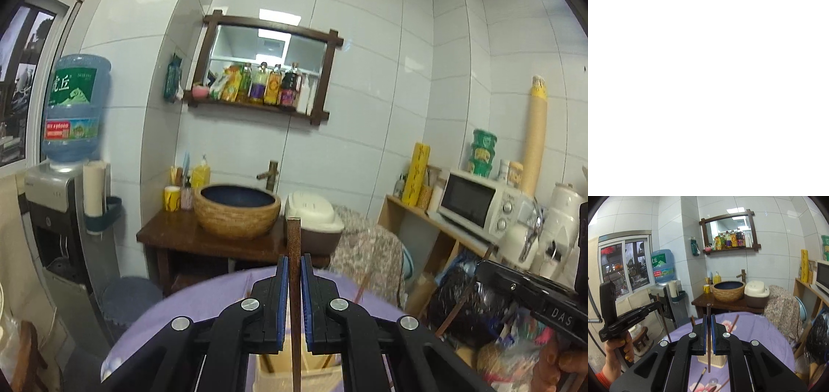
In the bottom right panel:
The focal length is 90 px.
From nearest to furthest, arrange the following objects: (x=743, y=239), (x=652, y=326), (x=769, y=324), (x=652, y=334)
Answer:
(x=769, y=324), (x=652, y=334), (x=743, y=239), (x=652, y=326)

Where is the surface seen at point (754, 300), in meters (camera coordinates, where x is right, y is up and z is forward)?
(0.380, -0.054, 0.691)

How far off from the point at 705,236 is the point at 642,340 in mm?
1420

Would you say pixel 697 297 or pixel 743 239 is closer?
pixel 743 239

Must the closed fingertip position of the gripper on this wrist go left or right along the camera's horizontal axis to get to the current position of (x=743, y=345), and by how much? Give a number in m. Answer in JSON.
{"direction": "right", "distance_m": 0.030}

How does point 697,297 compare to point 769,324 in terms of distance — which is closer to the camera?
point 769,324

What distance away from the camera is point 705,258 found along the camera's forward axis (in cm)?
129.2

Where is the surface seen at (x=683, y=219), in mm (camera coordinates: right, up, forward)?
(-296, 885, 809)

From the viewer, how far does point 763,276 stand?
3.311ft

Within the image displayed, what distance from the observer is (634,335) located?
503mm

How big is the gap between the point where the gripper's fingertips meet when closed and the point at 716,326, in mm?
34

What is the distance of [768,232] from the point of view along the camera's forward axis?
2.514ft

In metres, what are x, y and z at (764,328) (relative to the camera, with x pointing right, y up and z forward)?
(0.354, -0.222, 0.482)

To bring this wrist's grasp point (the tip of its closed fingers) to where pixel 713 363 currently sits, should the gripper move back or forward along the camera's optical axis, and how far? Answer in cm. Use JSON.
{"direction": "forward", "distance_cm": 19.5}

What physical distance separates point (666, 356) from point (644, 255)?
1.40 metres

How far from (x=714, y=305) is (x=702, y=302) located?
166 mm

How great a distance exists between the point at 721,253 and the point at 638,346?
4.638ft

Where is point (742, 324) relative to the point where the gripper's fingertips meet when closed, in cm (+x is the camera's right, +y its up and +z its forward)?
(22.3, -17.5, 43.8)

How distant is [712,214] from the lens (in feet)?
3.15

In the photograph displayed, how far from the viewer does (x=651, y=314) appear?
3.478ft

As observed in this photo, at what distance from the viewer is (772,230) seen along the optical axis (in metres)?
0.72

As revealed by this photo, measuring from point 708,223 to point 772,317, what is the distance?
1.39 meters

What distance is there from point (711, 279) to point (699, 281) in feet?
0.65

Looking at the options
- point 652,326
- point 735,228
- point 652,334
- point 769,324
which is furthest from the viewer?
point 652,326

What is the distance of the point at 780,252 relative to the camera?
79.0cm

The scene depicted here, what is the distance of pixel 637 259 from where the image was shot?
92.2 centimetres

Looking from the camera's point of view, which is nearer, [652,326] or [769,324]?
[769,324]
